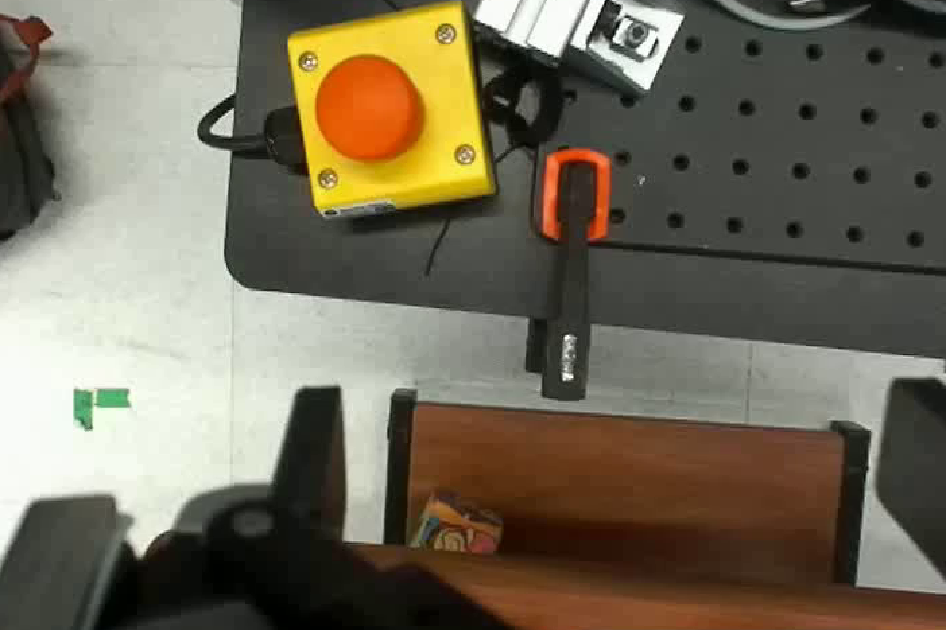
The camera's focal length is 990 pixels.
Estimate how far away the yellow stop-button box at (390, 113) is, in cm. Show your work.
Real span ≈ 8.1 cm
Opposite edges: (374, 17), (406, 208)
Span in the image = sqrt((406 - 374)^2 + (208 - 17)^2) = 194 px
Depth = focal length * real span / span in the image = 990 * 8.1 / 194 = 41.3 cm
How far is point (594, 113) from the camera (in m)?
0.451
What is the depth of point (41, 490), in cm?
130.2
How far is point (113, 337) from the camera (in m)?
1.276
